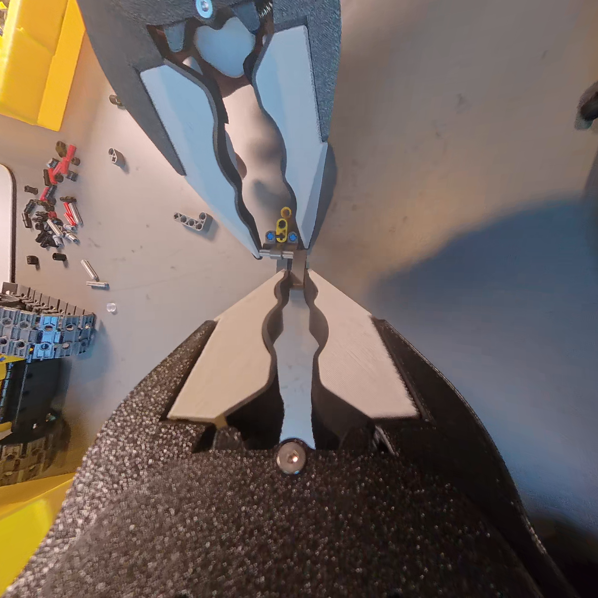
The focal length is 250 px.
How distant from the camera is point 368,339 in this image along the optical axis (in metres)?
0.088

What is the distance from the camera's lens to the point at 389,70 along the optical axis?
0.164 meters

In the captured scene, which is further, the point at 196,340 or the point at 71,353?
the point at 71,353

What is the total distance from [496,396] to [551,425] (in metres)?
0.029

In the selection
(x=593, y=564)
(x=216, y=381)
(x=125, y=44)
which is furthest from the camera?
(x=593, y=564)

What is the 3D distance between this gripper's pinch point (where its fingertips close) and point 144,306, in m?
0.157

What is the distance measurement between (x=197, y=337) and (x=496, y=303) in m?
0.163

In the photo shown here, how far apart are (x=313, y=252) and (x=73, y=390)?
275mm

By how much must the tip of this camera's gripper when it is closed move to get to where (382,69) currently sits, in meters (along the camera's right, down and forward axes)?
(0.055, -0.137, 0.013)

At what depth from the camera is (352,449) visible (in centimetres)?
5.7

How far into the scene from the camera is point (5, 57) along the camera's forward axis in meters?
0.198

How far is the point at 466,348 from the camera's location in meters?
0.151

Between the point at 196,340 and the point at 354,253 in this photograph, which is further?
the point at 354,253

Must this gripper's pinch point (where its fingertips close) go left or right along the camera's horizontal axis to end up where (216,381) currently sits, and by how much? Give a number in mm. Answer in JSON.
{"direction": "left", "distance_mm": 24}

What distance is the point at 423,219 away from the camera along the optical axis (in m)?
0.159

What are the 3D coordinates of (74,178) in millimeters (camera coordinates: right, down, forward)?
(-222, -119, 249)

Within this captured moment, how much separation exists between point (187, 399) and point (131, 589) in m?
0.035

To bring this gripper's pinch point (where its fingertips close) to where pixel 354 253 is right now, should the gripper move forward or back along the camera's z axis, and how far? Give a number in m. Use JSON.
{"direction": "forward", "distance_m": 0.018}

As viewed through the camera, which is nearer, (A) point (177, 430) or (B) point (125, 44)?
(A) point (177, 430)

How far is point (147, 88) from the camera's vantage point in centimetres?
10.6

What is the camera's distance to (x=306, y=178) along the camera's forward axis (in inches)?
5.26

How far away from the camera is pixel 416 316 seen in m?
0.160

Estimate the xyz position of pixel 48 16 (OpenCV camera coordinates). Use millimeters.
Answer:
(-209, -236, 209)

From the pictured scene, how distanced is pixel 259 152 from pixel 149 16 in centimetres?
10.5

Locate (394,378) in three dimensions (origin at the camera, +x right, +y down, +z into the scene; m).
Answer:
(0.028, 0.024, 0.074)

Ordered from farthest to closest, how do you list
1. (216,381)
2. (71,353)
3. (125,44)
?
1. (71,353)
2. (125,44)
3. (216,381)

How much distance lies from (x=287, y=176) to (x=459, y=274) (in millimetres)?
117
